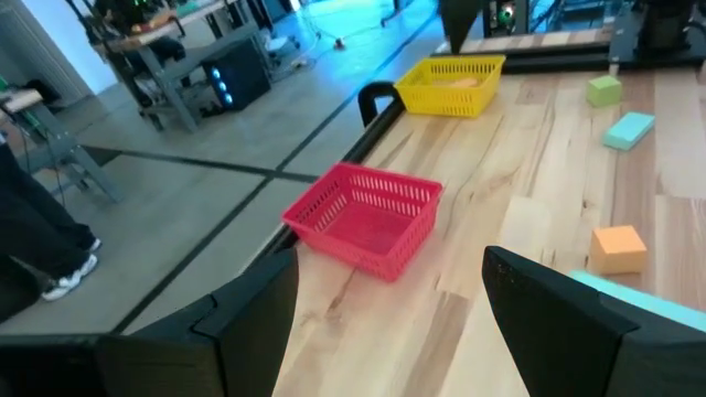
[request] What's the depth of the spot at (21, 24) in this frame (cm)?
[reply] It's about 434.2cm away.
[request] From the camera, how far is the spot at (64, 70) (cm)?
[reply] It's 470.3cm away.
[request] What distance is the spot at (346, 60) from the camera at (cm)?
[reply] It's roughly 344.0cm from the lens.
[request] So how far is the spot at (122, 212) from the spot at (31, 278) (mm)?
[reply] 613mm
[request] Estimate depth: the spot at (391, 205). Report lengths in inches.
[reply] Roughly 17.3in from the viewpoint.
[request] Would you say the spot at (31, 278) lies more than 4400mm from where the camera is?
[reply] No
